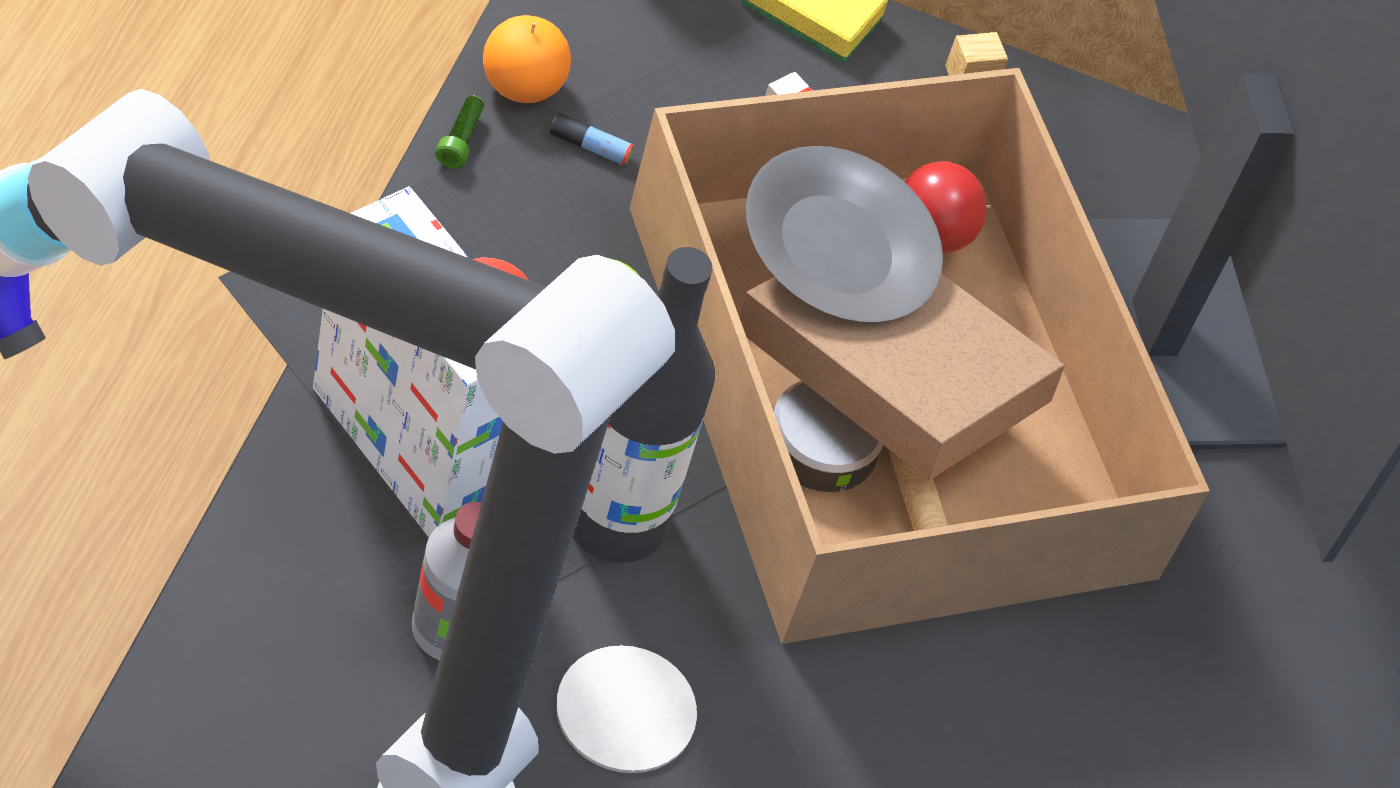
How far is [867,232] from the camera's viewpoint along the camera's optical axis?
2.234 m

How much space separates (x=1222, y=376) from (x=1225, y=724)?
307mm

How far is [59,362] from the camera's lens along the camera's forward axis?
317.4cm

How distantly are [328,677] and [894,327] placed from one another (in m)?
0.489

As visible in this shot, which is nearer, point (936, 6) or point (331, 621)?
point (331, 621)

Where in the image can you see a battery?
[591,139]

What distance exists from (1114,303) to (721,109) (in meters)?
0.328

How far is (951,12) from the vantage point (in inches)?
106.24

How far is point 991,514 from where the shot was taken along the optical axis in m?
2.212

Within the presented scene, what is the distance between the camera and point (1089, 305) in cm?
224.3

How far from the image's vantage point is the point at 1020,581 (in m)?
2.145

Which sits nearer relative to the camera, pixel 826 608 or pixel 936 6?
pixel 826 608

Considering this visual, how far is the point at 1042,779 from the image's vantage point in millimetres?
2092

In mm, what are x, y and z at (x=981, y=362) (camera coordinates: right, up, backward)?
(206, 23, -2177)

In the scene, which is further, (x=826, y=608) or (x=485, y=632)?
(x=826, y=608)

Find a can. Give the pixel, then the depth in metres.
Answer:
[824,441], 2.179 metres

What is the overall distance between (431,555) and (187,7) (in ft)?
5.445

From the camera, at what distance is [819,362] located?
215.8 centimetres

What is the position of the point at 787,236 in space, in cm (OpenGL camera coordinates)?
(6.5, 11.7, -220.4)
